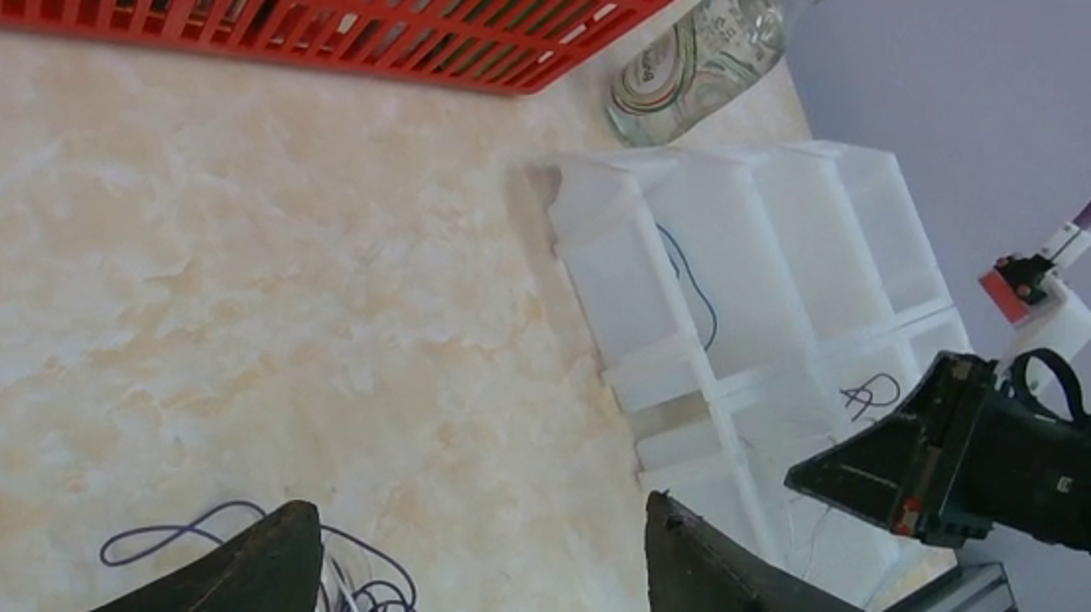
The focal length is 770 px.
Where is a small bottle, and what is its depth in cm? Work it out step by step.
Pixel: (729, 42)
Endpoints: (693, 8), (753, 81)
Apparent size = √((753 − 693)² + (81 − 8)²) = 94 px
Real size ≈ 6.2 cm
Depth = focal length × real size / apparent size = 770 × 6.2 / 94 = 50.8 cm
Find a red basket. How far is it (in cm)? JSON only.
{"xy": [497, 18], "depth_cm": 41.7}
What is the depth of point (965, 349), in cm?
64.8
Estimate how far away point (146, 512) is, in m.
0.33
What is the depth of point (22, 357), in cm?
31.5
